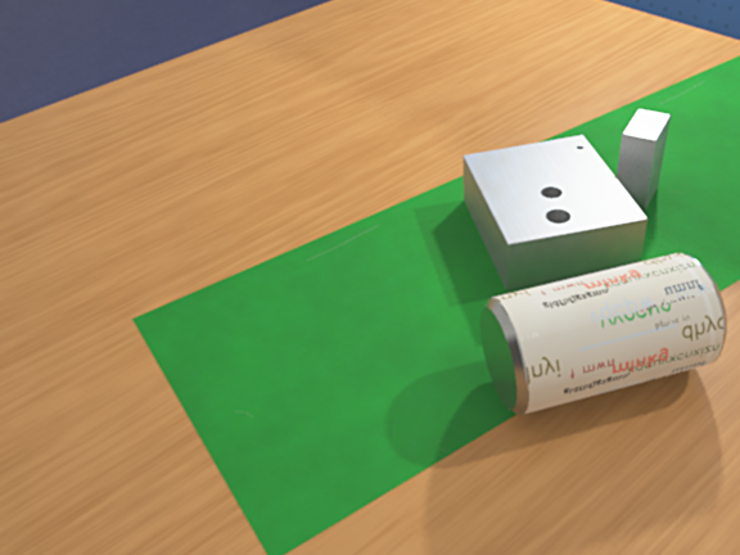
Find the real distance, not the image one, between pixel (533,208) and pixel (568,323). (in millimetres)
136
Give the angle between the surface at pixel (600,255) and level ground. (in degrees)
90
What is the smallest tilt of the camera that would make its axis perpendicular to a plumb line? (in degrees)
40
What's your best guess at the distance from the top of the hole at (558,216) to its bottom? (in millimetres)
11
